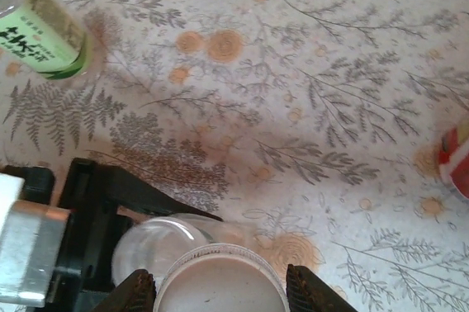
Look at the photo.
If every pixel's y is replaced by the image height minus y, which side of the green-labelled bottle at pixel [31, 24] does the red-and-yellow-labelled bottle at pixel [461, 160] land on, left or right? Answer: right
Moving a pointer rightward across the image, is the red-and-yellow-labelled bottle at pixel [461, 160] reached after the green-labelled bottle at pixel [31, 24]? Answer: yes
